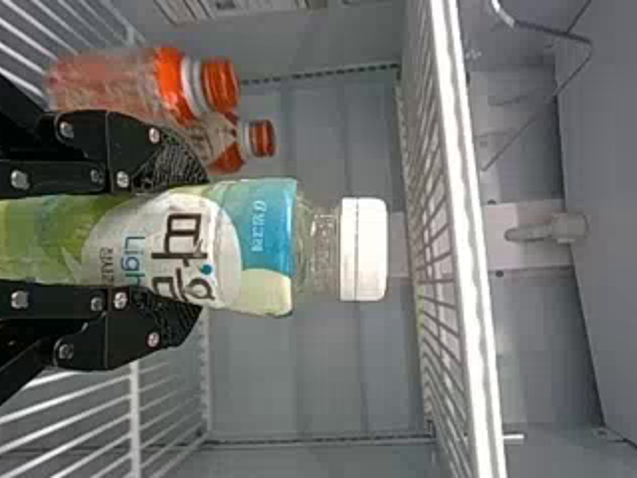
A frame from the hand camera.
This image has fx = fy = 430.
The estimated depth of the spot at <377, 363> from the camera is 55.6 centimeters.
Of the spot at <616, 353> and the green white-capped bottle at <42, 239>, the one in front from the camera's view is the green white-capped bottle at <42, 239>.
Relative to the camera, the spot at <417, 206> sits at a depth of 48.9 centimeters.
